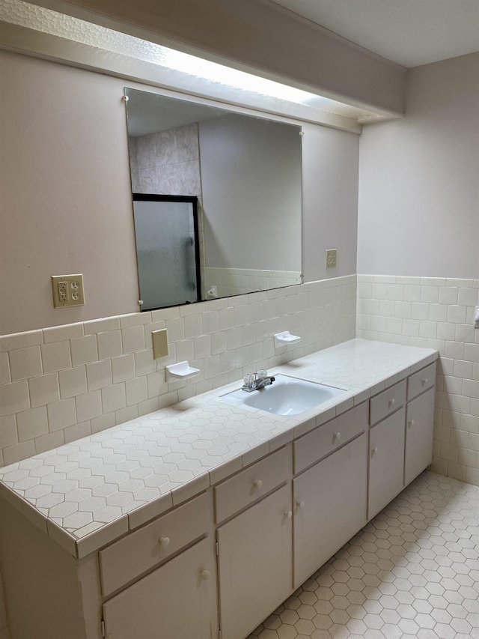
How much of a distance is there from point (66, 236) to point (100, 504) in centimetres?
93

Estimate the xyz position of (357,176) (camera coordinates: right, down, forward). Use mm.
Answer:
(774, -939, 3176)

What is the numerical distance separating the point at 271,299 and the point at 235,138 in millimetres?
838

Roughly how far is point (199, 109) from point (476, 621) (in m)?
2.48

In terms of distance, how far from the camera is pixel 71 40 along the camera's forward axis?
165 centimetres

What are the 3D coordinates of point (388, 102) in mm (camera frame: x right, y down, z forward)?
(838, -1224, 2727)

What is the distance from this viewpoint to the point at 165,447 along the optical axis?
5.74ft

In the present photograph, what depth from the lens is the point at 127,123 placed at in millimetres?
1874

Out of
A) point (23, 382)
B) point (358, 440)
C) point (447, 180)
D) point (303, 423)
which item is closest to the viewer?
point (23, 382)

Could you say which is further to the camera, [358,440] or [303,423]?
[358,440]

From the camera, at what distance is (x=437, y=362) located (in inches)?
119

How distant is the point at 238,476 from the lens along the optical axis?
5.57 feet

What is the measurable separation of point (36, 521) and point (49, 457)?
34cm

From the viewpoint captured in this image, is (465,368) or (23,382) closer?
(23,382)

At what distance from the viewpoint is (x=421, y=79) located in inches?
111

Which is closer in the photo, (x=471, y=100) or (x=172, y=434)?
(x=172, y=434)

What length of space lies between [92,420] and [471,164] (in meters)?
2.42

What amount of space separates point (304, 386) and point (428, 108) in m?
1.80

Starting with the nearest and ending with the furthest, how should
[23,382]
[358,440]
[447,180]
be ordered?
[23,382], [358,440], [447,180]

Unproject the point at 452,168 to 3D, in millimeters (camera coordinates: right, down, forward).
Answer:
(1232, -870, 2797)

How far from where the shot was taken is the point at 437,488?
9.77 feet

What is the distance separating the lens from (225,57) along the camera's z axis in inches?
69.0

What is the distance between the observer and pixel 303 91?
238 centimetres
